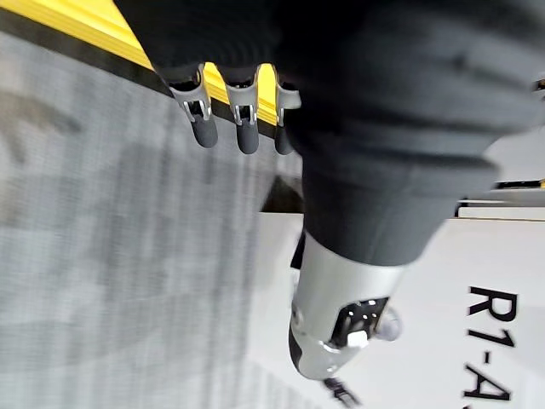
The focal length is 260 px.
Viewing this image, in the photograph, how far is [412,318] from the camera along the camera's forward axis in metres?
0.465

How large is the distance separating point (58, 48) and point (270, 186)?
0.599 m

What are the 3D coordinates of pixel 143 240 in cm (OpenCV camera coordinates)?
(-31.5, 6.6, 59.6)

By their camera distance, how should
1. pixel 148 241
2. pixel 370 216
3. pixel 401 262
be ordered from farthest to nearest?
pixel 148 241 > pixel 401 262 > pixel 370 216

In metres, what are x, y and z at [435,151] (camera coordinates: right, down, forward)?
(0.036, -0.014, 0.060)

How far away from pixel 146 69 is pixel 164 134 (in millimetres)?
149

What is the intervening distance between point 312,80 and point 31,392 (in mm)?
691

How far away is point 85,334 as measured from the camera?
51.2cm

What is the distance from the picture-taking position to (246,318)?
78.4cm

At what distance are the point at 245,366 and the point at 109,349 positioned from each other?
0.421 meters

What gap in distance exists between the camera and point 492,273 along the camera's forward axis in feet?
1.326

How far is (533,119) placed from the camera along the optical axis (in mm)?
62

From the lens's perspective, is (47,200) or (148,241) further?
(148,241)

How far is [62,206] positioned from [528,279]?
794 millimetres

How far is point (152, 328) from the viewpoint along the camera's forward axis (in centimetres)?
61.5

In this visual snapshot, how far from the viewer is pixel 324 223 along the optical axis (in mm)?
87

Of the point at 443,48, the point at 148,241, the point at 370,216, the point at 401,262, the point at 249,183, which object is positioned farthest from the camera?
the point at 249,183

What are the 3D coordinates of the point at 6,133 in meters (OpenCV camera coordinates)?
(-0.478, -0.137, 0.443)

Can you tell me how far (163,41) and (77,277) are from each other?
59.1 centimetres

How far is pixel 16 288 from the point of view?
44.1cm

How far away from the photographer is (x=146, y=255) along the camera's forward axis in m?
0.601

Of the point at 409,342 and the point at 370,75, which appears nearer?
the point at 370,75

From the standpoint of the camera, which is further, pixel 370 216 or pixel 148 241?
pixel 148 241
